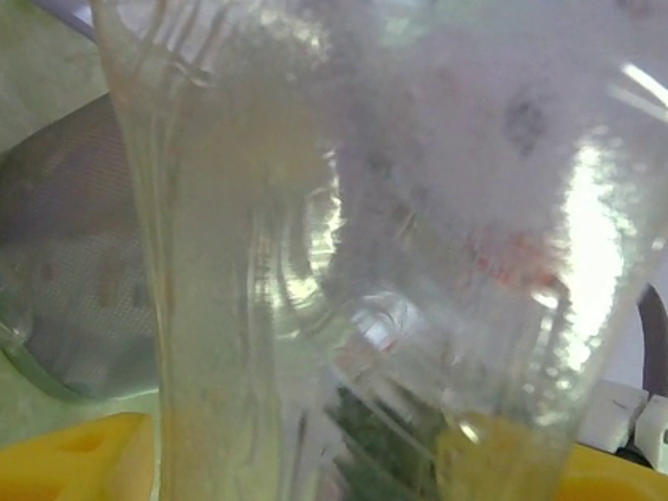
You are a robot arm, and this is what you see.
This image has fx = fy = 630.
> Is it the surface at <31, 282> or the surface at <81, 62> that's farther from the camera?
The surface at <81, 62>.
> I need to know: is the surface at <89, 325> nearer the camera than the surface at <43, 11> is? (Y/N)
Y.
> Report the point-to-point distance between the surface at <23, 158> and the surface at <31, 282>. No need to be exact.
3 in.
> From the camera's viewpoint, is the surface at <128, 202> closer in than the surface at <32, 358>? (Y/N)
Y.
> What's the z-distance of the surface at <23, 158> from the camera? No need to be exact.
16 in.
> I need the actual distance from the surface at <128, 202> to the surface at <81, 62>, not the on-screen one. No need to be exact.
13 in.
